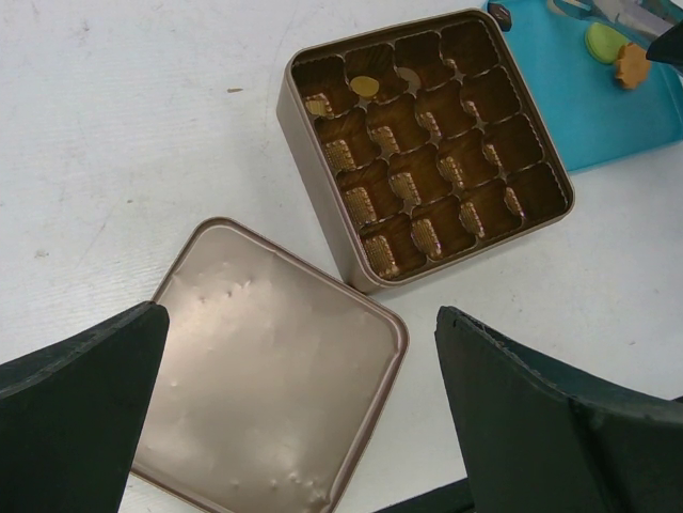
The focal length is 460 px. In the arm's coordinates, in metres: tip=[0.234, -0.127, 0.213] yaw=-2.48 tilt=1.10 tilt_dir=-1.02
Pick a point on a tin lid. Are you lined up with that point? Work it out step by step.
Tin lid: at (284, 353)
Going straight down, the gripper lands at: (253, 339)
Gap right in the image ≈ 0.023 m
Gap up in the image ≈ -0.011 m
Image right, in the arm's axes = (cos(yaw), sin(yaw)) = (cos(-2.48), sin(-2.48)) = (-0.789, -0.614)
Image up, in the arm's axes = (-sin(yaw), cos(yaw)) = (0.614, -0.789)
Move = gap right × image right + gap up × image up = 0.023 × (-0.789, -0.614) + (-0.011) × (0.614, -0.789) = (-0.025, -0.005) m
Goal = tip + move = (0.234, -0.127) + (-0.025, -0.005) = (0.209, -0.132) m
Length of the move = √((-0.025)² + (-0.005)²) = 0.025 m
Lined up (within 0.02 m)? 0.025 ≥ 0.02, so no
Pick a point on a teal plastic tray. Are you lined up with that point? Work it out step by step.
Teal plastic tray: at (610, 122)
Going straight down, the gripper lands at: (253, 339)
Gap right in the image ≈ 0.336 m
Gap up in the image ≈ 0.211 m
Image right, in the arm's axes = (cos(yaw), sin(yaw)) = (cos(-2.48), sin(-2.48)) = (-0.789, -0.614)
Image up, in the arm's axes = (-sin(yaw), cos(yaw)) = (0.614, -0.789)
Move = gap right × image right + gap up × image up = 0.336 × (-0.789, -0.614) + 0.211 × (0.614, -0.789) = (-0.136, -0.373) m
Goal = tip + move = (0.234, -0.127) + (-0.136, -0.373) = (0.098, -0.500) m
Length of the move = √((-0.136)² + (-0.373)²) = 0.397 m
Lined up (within 0.02 m)? 0.397 ≥ 0.02, so no
